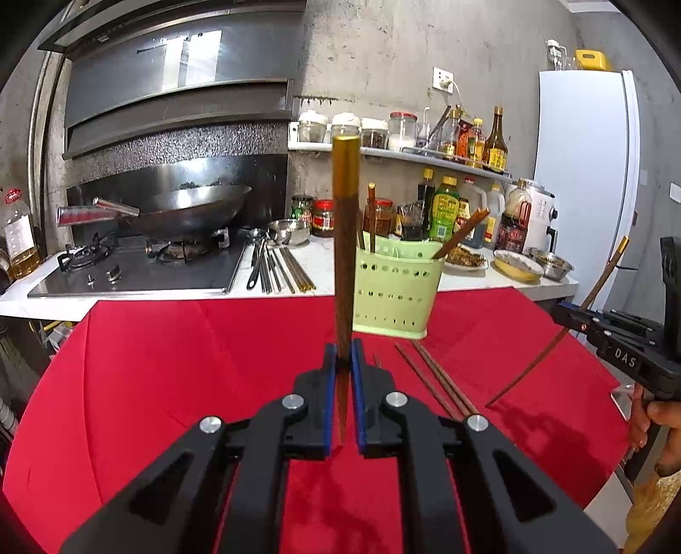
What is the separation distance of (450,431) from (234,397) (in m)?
0.265

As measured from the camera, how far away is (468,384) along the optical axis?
12.08 inches

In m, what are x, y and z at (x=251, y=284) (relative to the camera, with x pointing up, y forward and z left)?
(0.005, 0.514, 0.179)

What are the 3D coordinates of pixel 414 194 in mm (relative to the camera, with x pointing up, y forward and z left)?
(332, 880, -270)

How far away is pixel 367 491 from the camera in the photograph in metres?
0.184

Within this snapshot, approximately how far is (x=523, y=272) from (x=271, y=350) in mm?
691

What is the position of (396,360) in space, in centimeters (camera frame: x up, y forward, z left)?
(-10.1, 34.8, -7.8)

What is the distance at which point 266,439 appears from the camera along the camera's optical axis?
0.061 metres

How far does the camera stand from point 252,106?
24.23 inches

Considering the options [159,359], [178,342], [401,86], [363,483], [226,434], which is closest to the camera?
[226,434]

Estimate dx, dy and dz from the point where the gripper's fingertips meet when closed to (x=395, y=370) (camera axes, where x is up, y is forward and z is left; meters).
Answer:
(-0.075, 0.200, -0.074)

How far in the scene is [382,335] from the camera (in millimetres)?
395

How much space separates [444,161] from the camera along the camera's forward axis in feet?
2.338

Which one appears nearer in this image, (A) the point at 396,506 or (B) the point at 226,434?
(B) the point at 226,434

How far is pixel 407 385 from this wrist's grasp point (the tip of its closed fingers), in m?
0.216

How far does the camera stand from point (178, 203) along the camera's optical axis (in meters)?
0.651

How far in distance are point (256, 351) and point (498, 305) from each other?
0.489 metres

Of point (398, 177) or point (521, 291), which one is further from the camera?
point (398, 177)

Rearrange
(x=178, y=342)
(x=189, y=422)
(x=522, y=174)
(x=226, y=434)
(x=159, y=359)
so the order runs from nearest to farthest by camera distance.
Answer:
(x=226, y=434) < (x=189, y=422) < (x=159, y=359) < (x=178, y=342) < (x=522, y=174)

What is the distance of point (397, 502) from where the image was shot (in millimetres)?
173

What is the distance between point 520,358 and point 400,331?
0.216m

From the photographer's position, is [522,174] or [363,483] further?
[522,174]

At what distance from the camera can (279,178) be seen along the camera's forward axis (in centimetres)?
77.0

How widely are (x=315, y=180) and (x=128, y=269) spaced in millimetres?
620

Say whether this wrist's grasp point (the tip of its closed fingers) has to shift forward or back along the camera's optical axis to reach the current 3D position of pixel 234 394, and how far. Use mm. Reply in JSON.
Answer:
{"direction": "forward", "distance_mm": 140}

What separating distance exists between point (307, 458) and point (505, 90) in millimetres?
1304

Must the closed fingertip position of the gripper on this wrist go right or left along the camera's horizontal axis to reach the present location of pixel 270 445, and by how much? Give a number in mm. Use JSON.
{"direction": "left", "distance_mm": 18}
